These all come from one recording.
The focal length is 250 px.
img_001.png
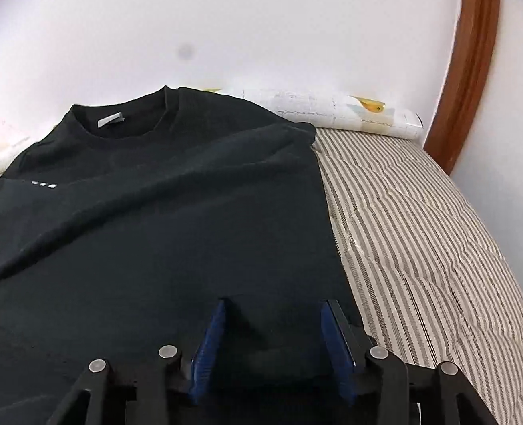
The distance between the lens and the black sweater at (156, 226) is 6.7 inches.
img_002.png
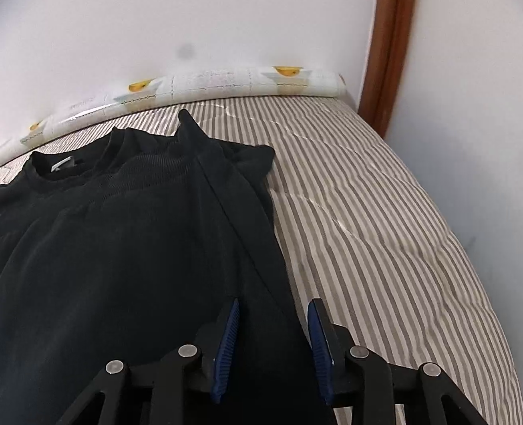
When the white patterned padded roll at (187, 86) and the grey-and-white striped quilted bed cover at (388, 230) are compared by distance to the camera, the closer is the grey-and-white striped quilted bed cover.
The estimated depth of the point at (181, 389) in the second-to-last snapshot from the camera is 2.2 inches.
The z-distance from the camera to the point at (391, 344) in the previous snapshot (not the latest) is 5.0 inches.
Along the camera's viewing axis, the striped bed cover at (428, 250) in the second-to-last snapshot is 7.3 inches out.
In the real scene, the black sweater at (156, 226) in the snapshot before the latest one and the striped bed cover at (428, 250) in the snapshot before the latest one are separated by 9.2 inches, point to point.
